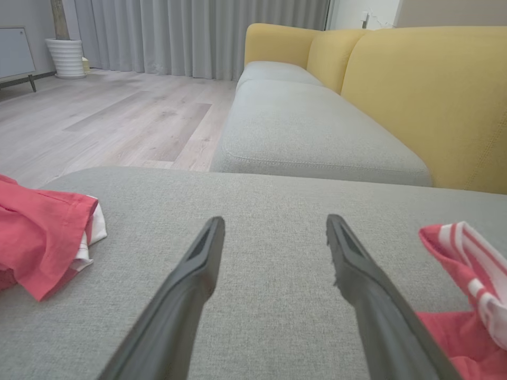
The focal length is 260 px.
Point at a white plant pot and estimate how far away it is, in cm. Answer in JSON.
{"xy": [63, 48], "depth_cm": 252.1}
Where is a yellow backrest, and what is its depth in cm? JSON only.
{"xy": [488, 94], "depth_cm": 55.5}
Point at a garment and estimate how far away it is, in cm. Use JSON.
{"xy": [13, 228], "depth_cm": 20.4}
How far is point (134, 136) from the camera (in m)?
1.491
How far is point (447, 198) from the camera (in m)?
0.427
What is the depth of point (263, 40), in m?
2.518
